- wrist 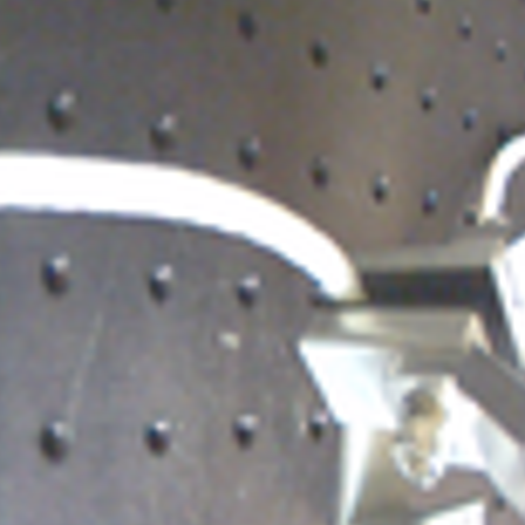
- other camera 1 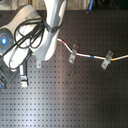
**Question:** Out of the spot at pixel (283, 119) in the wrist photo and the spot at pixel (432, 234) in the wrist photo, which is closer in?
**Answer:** Looking at the spot at pixel (283, 119) in the wrist photo and the spot at pixel (432, 234) in the wrist photo, what sits nearer the lens is the spot at pixel (283, 119) in the wrist photo.

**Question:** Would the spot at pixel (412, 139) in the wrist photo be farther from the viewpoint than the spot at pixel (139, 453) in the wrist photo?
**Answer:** yes

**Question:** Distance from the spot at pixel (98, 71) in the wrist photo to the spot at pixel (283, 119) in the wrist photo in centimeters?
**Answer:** Measured point to point, the spot at pixel (283, 119) in the wrist photo and the spot at pixel (98, 71) in the wrist photo are 5.1 cm apart.

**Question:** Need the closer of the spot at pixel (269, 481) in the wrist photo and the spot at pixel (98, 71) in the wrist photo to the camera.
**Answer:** In the depth comparison of the spot at pixel (269, 481) in the wrist photo and the spot at pixel (98, 71) in the wrist photo, the closer one is the spot at pixel (98, 71) in the wrist photo.

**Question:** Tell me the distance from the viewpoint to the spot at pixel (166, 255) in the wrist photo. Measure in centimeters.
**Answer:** The spot at pixel (166, 255) in the wrist photo sits 14.8 cm from the camera.

